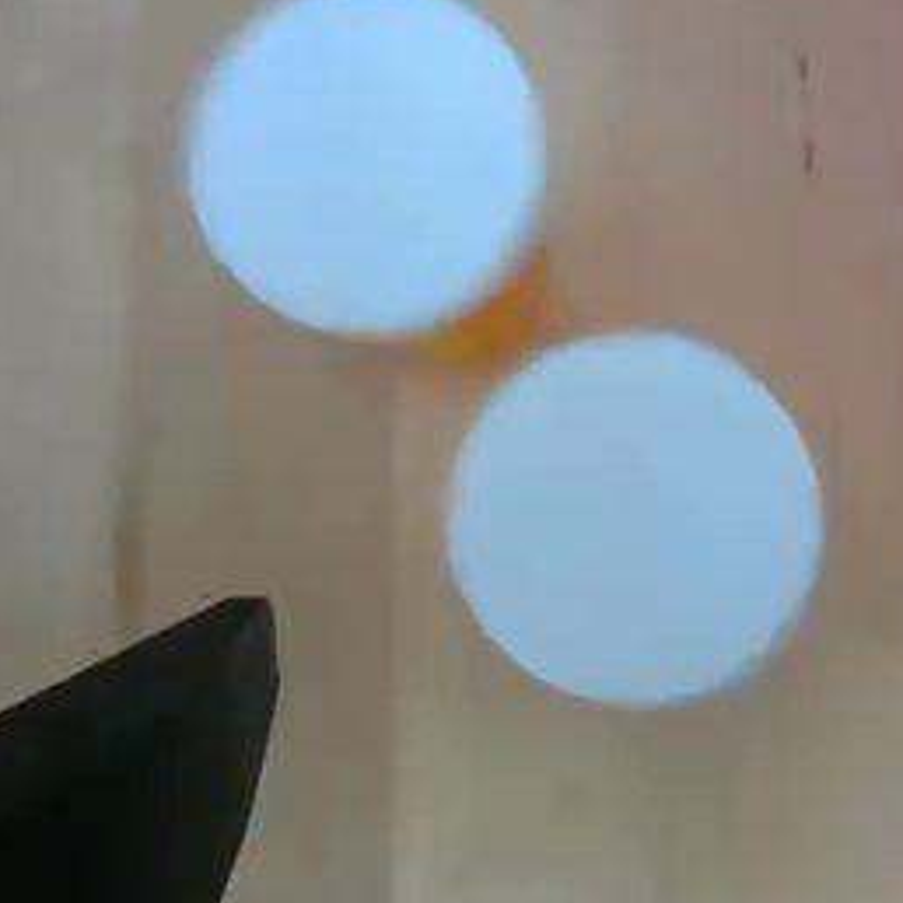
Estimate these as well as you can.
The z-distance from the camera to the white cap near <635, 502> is 14 cm.
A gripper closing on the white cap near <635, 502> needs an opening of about 4 cm.
